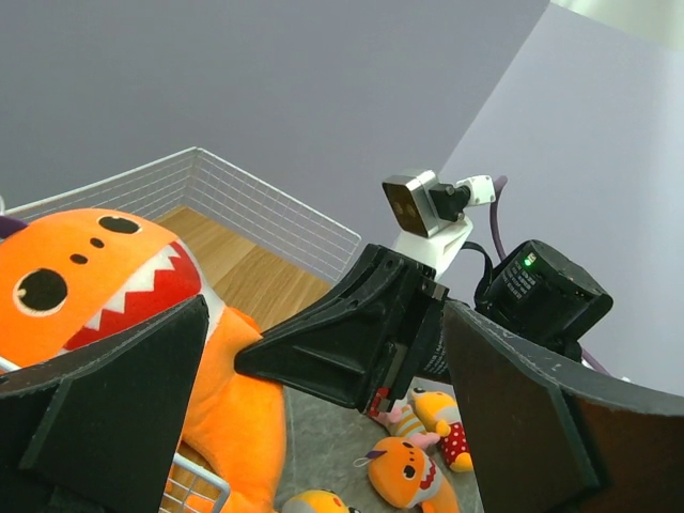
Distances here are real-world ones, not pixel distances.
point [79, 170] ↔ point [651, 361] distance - 1050 millimeters
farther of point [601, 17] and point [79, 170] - point [601, 17]
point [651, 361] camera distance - 751 millimeters
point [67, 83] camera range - 595 millimeters
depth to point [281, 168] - 870 millimeters
